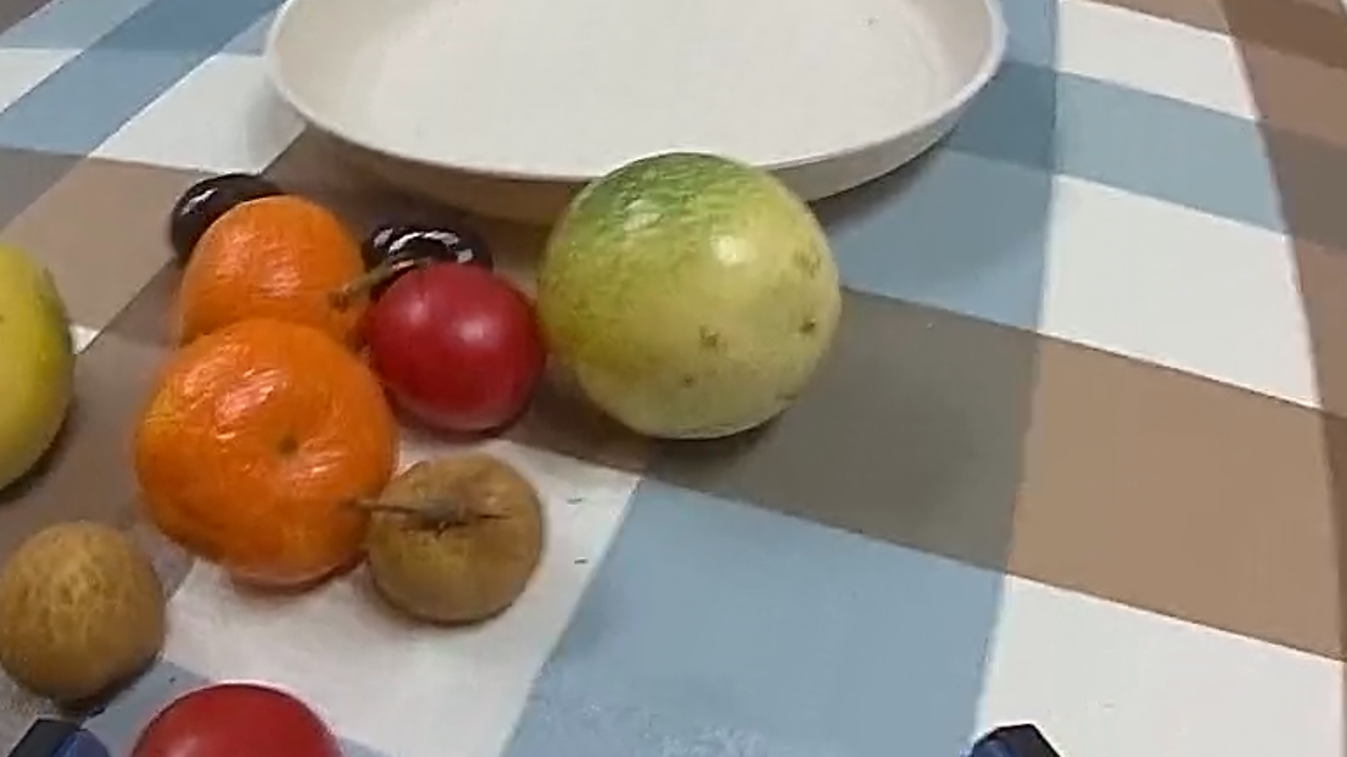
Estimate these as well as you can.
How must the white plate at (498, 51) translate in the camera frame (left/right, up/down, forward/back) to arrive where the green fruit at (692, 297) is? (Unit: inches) right by 1.6, down by 4.4 and back by 6.6
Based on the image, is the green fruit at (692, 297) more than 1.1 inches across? Yes.
